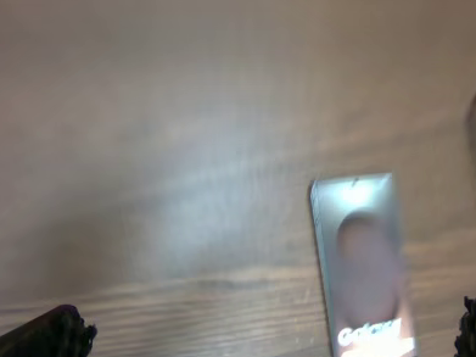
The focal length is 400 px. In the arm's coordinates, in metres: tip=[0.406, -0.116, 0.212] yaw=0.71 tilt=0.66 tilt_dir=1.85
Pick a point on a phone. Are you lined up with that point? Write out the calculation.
Phone: pixel (354, 205)
Going straight down, the gripper lands at: (184, 266)
Gap right in the picture ≈ 0.142 m
Gap up in the picture ≈ 0.052 m
Picture right, in the arm's axes = (cos(yaw), sin(yaw)) = (cos(0.71), sin(0.71)) = (0.758, 0.652)
Picture up, in the arm's axes = (-sin(yaw), cos(yaw)) = (-0.652, 0.758)
Move = gap right × picture right + gap up × picture up = 0.142 × (0.758, 0.652) + 0.052 × (-0.652, 0.758) = (0.074, 0.132) m
Goal = tip + move = (0.406, -0.116) + (0.074, 0.132) = (0.480, 0.016) m
Length of the move = √(0.074² + 0.132²) = 0.151 m
Lined up (within 0.02 m)? 0.151 ≥ 0.02, so no
